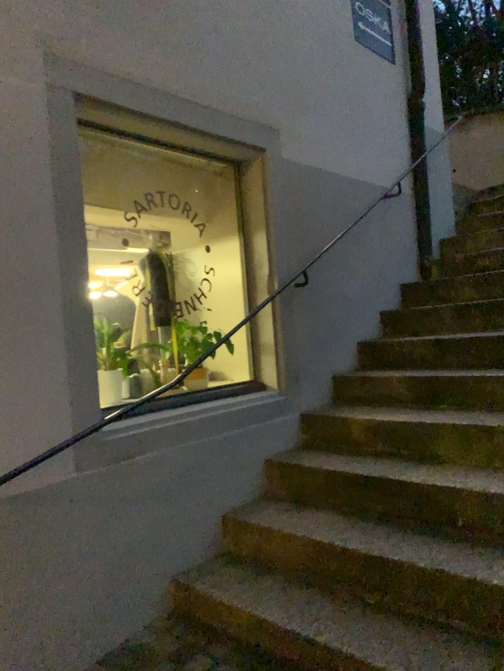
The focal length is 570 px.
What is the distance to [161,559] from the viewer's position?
7.62 feet

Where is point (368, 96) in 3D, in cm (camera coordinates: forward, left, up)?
(387, -79, 163)

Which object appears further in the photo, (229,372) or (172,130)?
(229,372)

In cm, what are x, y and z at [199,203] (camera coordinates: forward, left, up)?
(324, 30, 75)

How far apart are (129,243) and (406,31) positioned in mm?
2694

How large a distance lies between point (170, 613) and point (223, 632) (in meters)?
0.29

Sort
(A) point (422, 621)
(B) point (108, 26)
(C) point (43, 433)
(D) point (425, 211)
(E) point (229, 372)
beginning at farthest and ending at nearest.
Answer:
(D) point (425, 211), (E) point (229, 372), (B) point (108, 26), (C) point (43, 433), (A) point (422, 621)

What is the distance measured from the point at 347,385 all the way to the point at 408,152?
2.11 metres

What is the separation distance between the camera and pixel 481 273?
3657mm

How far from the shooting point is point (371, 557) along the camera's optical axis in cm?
202

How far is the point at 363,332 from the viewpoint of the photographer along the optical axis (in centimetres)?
363

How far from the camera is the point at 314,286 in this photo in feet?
10.7

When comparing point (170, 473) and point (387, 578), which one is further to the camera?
point (170, 473)

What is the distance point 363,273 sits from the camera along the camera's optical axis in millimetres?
3676

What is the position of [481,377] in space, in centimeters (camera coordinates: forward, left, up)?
(274, -110, -20)

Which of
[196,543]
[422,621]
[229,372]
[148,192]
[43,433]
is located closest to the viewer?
[422,621]

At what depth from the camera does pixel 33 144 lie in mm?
1980

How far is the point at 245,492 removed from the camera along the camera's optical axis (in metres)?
2.75

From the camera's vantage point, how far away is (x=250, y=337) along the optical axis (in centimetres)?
307

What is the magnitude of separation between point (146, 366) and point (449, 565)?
1.67 m

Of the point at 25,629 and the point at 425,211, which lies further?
the point at 425,211

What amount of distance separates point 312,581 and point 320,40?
2.98m

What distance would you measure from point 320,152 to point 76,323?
6.48 feet
